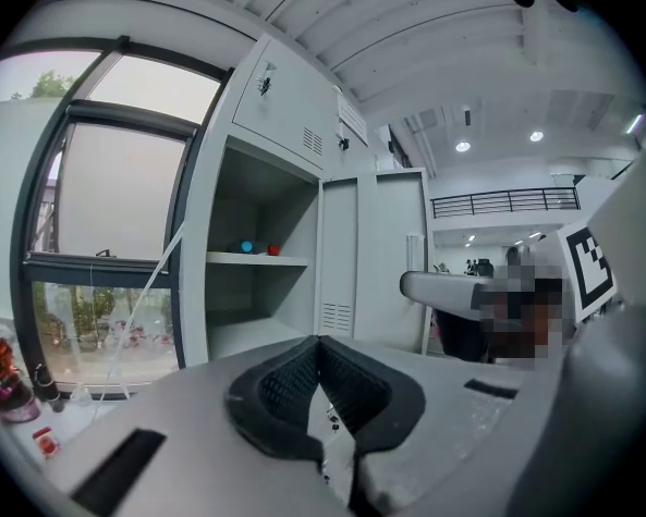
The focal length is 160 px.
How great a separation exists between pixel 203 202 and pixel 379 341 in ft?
1.360

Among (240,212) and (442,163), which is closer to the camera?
(240,212)

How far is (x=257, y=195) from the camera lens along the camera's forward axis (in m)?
0.538

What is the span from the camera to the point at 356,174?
363 millimetres

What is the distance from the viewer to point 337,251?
1.279ft

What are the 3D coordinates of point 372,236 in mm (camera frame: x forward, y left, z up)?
(347, -106, 47)

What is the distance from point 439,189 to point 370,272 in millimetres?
6474

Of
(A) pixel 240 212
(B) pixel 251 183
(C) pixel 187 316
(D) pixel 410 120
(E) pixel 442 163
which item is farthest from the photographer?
(E) pixel 442 163

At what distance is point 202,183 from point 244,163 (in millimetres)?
175

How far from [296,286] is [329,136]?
1.503 feet

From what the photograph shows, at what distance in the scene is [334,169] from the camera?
43.9 centimetres

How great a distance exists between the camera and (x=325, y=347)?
0.096 m

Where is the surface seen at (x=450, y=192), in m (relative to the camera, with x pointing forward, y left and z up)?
(4.562, -4.298, 2.203)

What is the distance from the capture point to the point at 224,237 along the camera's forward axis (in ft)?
1.875

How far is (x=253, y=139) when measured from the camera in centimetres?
25.6

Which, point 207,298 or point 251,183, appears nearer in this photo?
point 251,183

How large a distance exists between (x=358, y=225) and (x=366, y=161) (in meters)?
0.403

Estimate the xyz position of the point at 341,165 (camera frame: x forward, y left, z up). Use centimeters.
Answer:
(46.3, -5.9, 28.3)

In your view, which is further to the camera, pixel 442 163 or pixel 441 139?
pixel 442 163

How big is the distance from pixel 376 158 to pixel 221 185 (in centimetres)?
65.7

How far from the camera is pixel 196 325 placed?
0.195 metres

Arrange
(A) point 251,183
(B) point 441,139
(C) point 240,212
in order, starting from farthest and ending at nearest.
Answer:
(B) point 441,139 → (C) point 240,212 → (A) point 251,183

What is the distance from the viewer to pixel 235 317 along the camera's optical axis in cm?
51.1
